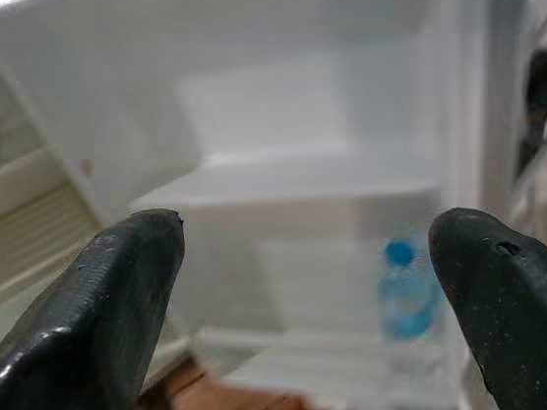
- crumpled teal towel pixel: Crumpled teal towel not visible.
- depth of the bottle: 43.3 centimetres.
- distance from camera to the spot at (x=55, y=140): 38.5 centimetres.
